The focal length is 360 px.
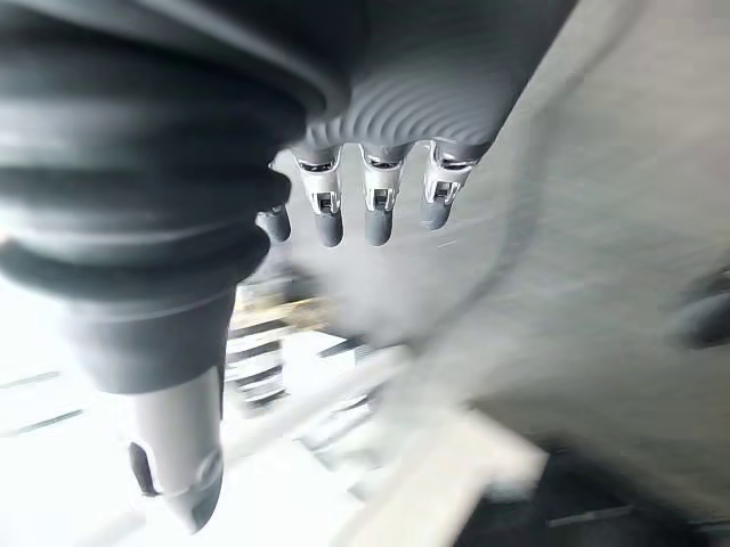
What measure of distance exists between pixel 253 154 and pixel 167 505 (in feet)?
0.260

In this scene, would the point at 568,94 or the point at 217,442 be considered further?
the point at 568,94

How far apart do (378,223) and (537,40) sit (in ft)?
0.450

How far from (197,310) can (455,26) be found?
0.229 feet

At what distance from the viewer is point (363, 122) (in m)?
0.083

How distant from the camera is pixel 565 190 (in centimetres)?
59.2

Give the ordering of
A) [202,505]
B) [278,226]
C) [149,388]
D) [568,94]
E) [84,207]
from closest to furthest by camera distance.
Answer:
[84,207], [149,388], [202,505], [278,226], [568,94]

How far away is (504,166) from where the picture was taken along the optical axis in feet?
2.113

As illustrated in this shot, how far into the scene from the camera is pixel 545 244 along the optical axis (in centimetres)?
63.1

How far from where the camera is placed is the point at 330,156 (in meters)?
0.154

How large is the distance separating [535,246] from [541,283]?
0.068m

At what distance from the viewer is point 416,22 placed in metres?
0.062

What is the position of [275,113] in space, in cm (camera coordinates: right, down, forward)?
(-1.2, -2.9, 5.8)

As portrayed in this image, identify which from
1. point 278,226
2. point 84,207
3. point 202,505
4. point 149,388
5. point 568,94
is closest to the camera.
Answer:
point 84,207

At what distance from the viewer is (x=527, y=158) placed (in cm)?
61.6

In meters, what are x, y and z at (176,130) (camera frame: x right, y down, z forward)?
(-0.022, -0.021, 0.046)

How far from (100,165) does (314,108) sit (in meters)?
0.040

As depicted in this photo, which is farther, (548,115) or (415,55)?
(548,115)

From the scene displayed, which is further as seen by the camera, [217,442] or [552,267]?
[552,267]

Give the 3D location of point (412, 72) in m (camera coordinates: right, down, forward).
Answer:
(0.013, -0.043, 0.070)

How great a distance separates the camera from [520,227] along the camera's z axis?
65.3cm

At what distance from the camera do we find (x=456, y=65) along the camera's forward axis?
7.1 cm

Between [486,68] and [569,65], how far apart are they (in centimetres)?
64.1
